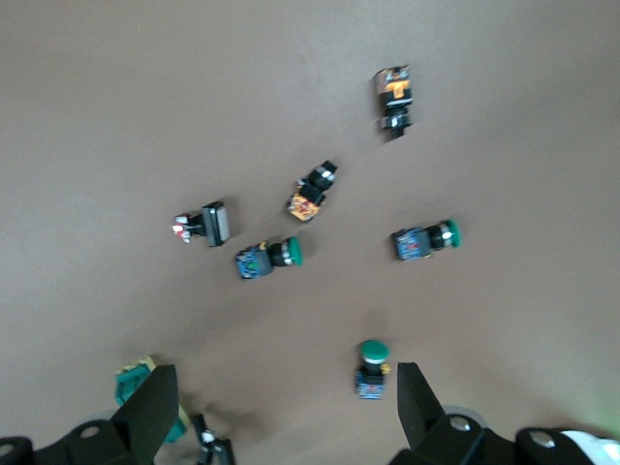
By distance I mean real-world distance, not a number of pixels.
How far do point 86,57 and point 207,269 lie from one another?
281mm

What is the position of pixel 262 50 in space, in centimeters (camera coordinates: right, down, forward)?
(-5.8, -21.0, 42.7)

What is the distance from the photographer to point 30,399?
520 mm

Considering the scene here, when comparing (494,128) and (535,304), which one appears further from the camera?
(535,304)

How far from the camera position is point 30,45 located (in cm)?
41.3

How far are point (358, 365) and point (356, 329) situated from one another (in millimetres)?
58

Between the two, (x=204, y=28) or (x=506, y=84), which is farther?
(x=506, y=84)

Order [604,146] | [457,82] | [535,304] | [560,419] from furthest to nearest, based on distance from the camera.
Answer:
[560,419] → [535,304] → [604,146] → [457,82]

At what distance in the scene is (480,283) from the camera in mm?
516

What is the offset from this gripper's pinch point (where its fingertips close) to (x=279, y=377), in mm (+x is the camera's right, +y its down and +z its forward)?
(-36, 145, 372)

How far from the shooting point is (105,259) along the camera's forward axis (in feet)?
1.56

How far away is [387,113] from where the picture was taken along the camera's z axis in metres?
0.43

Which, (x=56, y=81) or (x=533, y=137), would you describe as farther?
(x=533, y=137)

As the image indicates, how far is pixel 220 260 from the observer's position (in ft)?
1.60

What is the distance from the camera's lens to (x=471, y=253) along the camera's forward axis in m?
0.50

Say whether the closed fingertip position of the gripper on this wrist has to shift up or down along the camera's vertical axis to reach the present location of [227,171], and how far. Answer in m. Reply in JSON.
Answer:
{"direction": "up", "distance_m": 0.136}

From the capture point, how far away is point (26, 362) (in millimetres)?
505

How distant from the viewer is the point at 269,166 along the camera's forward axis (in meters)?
0.46

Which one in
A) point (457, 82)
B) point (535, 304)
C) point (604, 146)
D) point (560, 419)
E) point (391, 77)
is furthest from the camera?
point (560, 419)

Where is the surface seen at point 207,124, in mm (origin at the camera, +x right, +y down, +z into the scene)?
(-124, -130, 444)

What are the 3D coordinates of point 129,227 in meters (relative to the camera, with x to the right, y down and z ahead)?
(-0.230, -0.009, 0.469)

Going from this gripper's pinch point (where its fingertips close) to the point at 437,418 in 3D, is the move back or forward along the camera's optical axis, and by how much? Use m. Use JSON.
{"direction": "back", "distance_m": 0.051}

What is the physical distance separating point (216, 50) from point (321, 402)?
1.607 ft

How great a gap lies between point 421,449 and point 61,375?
1.904 ft

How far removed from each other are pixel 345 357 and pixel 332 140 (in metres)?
0.30

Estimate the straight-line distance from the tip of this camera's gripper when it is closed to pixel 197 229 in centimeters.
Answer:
32.2

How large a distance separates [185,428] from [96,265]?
258 mm
